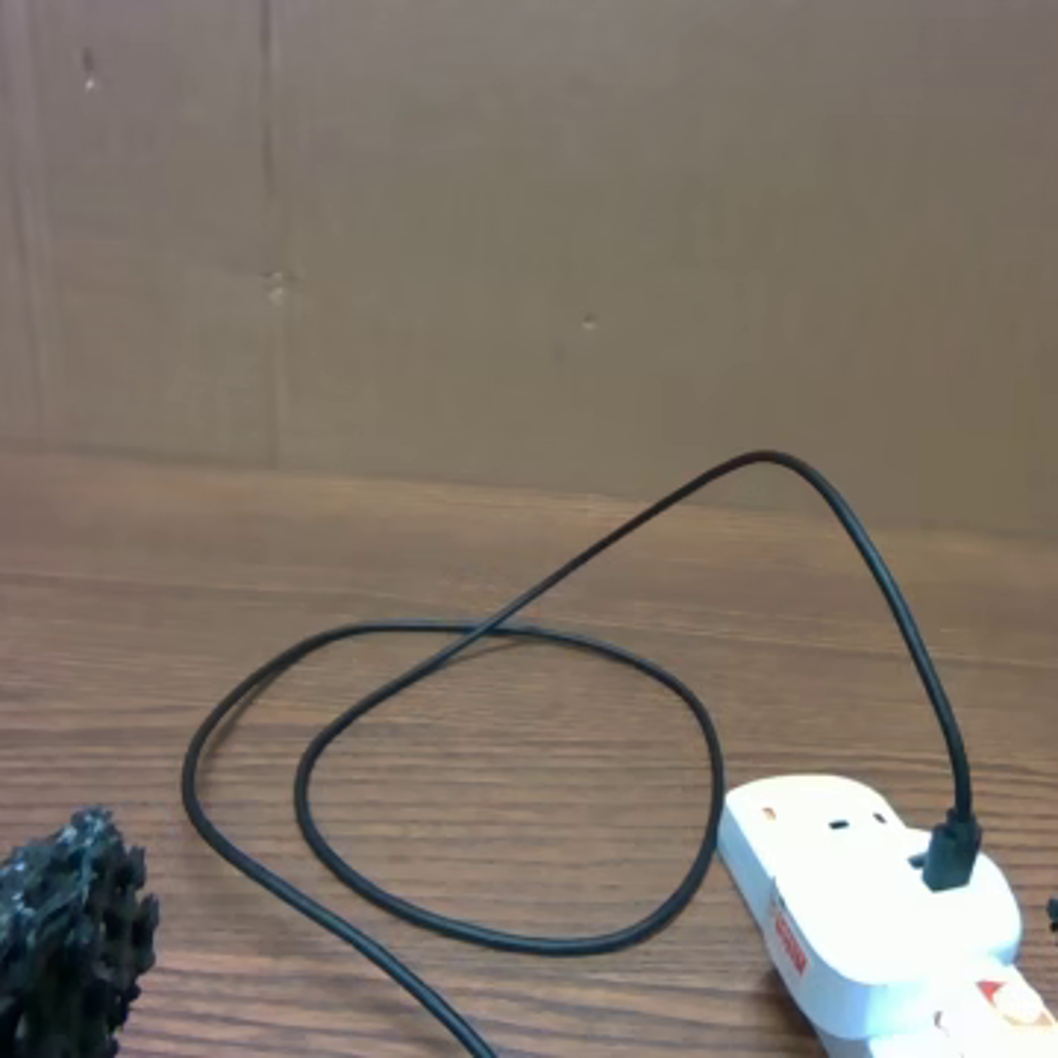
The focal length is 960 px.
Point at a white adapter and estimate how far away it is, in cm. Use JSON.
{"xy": [891, 950], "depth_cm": 25.6}
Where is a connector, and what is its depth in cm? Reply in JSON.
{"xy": [959, 836], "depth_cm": 26.2}
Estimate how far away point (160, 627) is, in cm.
44.3
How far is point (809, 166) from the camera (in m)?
0.56
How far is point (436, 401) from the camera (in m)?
0.61
